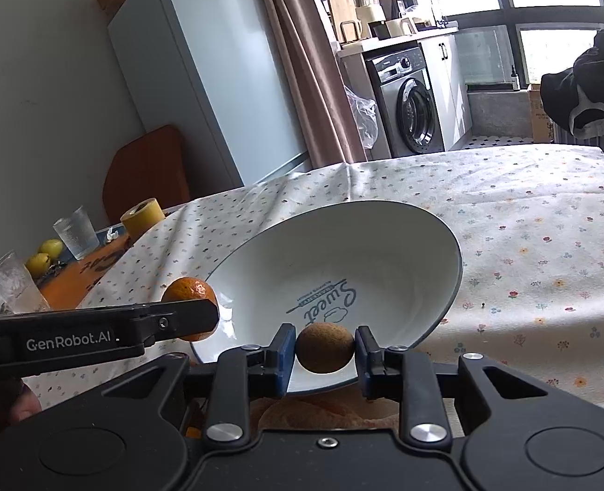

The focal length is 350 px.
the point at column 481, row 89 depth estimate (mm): 2276
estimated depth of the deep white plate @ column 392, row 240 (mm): 278
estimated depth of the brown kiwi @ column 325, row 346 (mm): 127
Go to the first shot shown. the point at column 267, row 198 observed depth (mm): 523
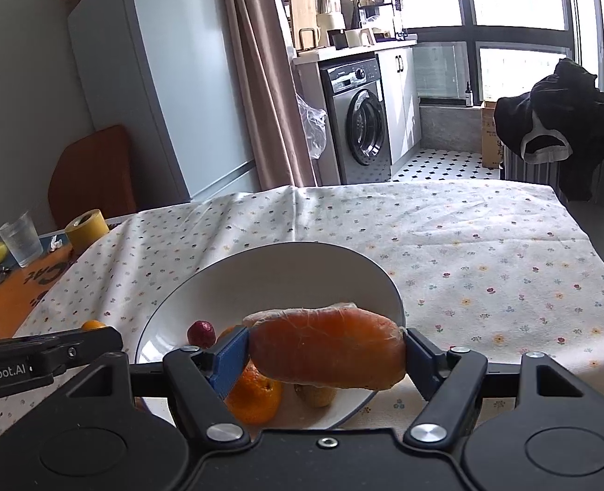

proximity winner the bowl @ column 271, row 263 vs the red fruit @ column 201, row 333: red fruit
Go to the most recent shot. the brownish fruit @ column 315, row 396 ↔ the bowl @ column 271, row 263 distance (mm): 148
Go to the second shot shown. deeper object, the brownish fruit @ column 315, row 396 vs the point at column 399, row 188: point at column 399, row 188
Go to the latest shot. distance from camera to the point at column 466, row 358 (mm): 86
